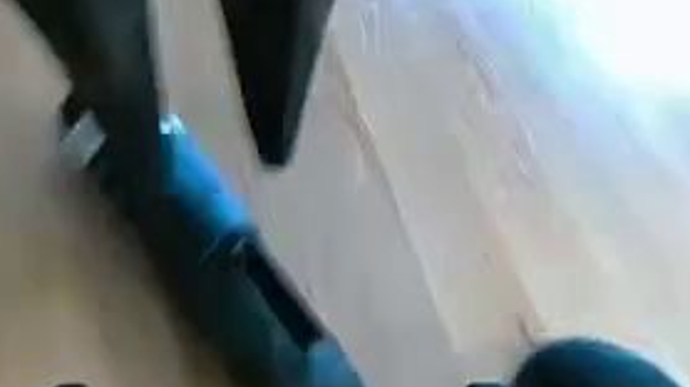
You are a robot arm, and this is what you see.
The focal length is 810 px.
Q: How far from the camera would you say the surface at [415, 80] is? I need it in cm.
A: 37.1 centimeters
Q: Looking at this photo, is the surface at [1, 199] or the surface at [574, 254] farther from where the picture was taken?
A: the surface at [574, 254]
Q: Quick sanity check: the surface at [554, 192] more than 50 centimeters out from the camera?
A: no
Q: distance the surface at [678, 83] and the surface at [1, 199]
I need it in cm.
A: 36.7 centimeters
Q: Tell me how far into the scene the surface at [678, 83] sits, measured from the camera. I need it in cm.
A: 46.8 centimeters
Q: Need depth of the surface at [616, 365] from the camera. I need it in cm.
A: 25.1 centimeters
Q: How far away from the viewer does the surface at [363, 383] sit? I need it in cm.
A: 24.8 centimeters
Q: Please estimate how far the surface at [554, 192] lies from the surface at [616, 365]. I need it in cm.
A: 11.8 centimeters
